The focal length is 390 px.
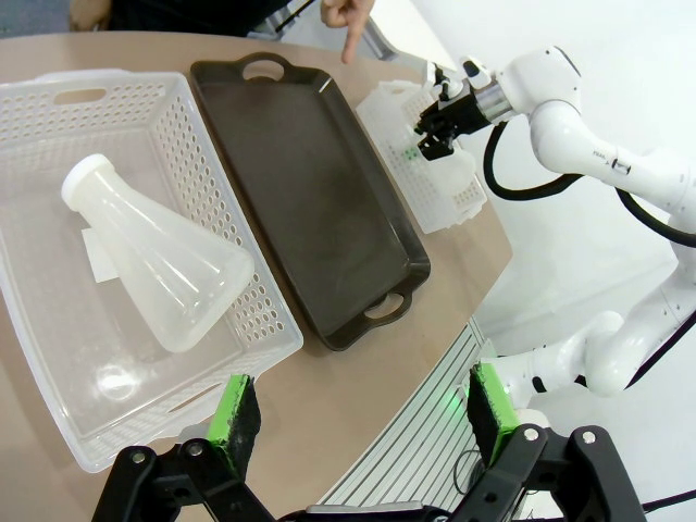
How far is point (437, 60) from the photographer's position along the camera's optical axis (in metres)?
1.274

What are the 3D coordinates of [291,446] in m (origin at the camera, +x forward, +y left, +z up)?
(0.369, 0.057, -0.182)

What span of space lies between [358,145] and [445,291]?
0.976 ft

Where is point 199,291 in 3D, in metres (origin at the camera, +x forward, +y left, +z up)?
(0.274, 0.108, -0.018)

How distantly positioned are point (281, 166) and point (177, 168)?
160mm

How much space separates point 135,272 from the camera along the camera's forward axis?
0.265m

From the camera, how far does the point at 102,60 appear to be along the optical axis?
344 mm

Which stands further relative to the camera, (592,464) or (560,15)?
(560,15)

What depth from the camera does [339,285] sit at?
49.8cm

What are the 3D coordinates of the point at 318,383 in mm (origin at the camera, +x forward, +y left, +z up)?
(421, 33, -129)

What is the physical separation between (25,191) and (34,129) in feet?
0.182

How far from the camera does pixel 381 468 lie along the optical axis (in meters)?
0.613

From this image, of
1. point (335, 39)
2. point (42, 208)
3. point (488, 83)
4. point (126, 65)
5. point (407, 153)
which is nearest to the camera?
point (42, 208)

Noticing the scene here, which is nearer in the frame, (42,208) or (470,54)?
(42,208)

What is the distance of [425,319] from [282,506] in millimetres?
372

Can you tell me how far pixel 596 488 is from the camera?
2.71 inches

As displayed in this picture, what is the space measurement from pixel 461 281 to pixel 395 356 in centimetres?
28.5

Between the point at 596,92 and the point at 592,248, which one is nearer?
the point at 596,92

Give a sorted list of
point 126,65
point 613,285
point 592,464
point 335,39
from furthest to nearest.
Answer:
point 335,39
point 613,285
point 126,65
point 592,464

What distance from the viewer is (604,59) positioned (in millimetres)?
1135

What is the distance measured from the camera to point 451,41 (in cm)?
146.0

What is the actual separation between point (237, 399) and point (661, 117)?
65.93 inches

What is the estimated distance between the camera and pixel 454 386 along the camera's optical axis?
870 millimetres
